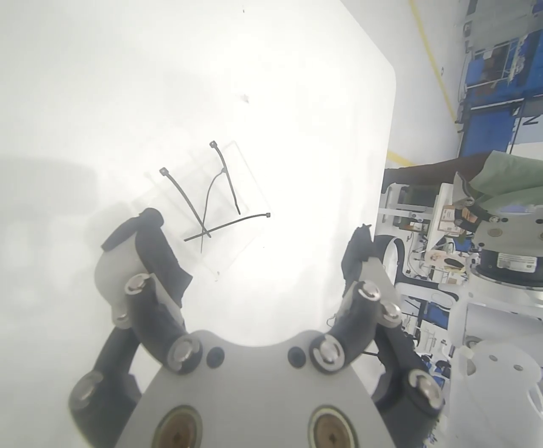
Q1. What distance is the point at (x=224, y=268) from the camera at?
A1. The range from the camera to the point at (x=224, y=268) is 23.5 cm.

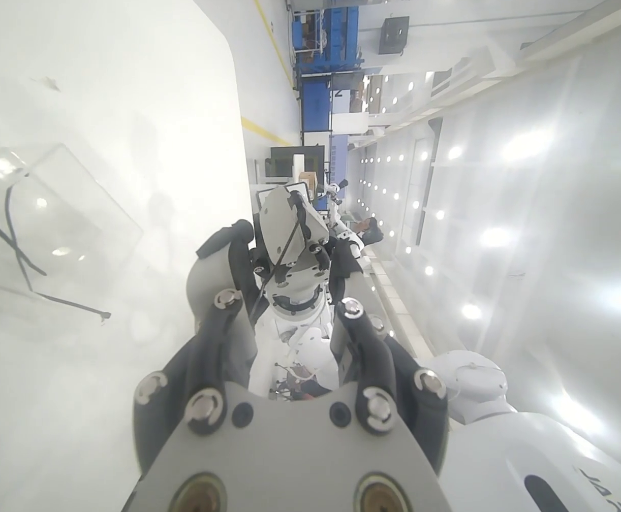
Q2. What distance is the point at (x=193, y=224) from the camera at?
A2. The range from the camera to the point at (x=193, y=224) is 37.8 cm.

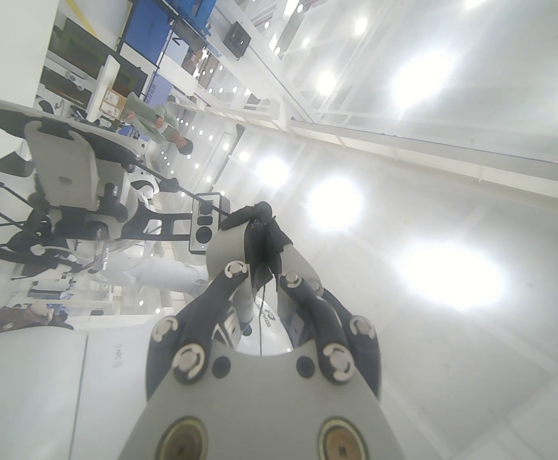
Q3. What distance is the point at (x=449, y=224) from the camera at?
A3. The range from the camera to the point at (x=449, y=224) is 191.0 cm.

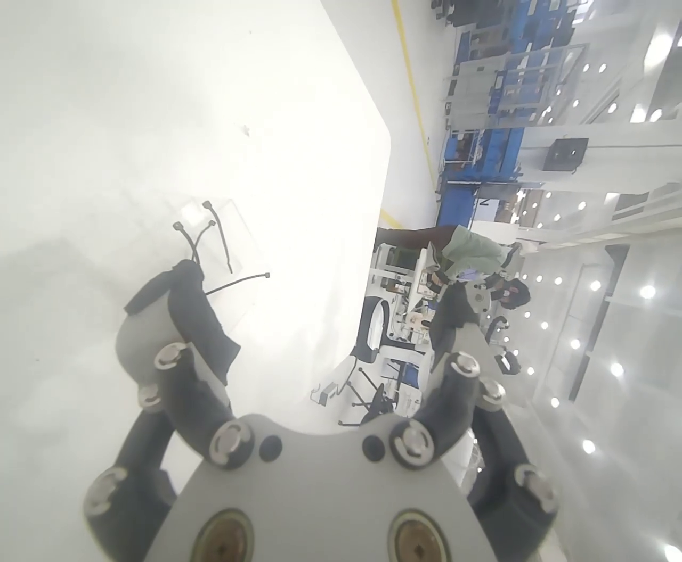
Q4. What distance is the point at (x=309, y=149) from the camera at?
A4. The range from the camera to the point at (x=309, y=149) is 32.8 cm.

